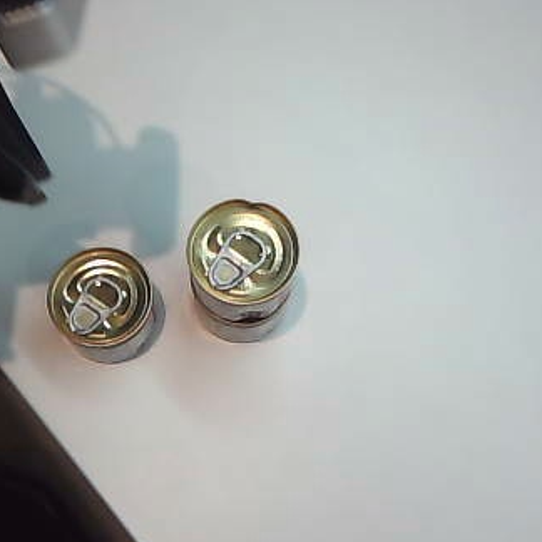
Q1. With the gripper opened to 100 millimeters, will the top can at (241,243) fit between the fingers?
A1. yes

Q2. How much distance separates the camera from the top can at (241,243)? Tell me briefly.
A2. About 365 millimeters from the camera.

